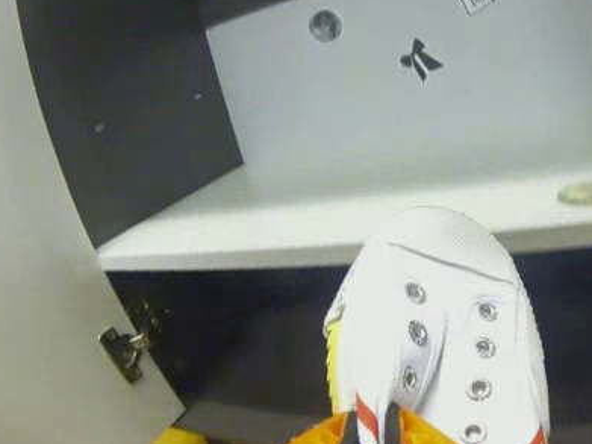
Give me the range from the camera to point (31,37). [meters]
0.351 m
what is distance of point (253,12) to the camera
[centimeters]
52.6 cm
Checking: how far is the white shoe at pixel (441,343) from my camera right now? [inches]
6.1 in
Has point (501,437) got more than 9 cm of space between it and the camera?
Yes
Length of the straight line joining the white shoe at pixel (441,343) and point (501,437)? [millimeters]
43 mm
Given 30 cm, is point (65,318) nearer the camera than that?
No
